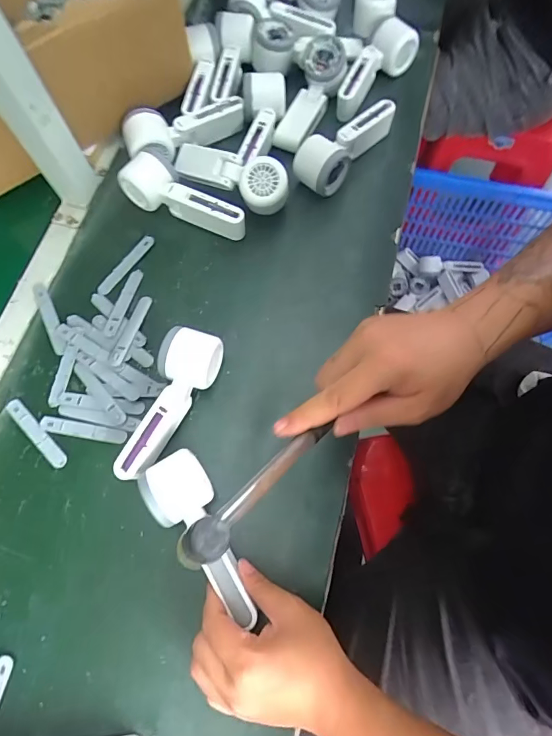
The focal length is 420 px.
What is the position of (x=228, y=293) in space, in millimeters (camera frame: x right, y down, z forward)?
(-59, -93, 520)

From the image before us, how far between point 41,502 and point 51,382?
0.431 feet

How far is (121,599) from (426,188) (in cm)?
105.3

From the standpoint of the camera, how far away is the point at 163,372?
1.467 ft

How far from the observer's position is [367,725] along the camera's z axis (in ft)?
1.00

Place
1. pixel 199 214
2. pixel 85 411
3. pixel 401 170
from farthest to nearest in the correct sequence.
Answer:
pixel 401 170 → pixel 199 214 → pixel 85 411

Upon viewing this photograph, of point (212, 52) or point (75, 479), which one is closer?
point (75, 479)

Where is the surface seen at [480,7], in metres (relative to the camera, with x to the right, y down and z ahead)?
(0.441, -0.778, 0.904)

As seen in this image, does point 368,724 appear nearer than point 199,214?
Yes

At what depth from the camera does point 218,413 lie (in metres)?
0.47

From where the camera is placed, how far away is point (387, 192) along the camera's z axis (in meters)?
0.58

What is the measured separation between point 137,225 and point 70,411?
254 mm

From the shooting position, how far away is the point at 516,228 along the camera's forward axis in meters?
1.08

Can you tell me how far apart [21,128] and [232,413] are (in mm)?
386

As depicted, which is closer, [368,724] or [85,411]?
[368,724]

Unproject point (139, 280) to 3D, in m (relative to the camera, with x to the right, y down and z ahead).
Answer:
(-0.169, -0.108, 0.519)

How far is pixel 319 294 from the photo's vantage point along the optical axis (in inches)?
20.55

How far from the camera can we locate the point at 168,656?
1.295 feet

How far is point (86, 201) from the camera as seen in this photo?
0.58 metres

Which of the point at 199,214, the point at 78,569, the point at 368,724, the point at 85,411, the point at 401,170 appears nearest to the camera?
the point at 368,724

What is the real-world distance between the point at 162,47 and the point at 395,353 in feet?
1.94

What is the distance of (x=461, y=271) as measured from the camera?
122.7 cm

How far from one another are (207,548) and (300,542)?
0.23 m
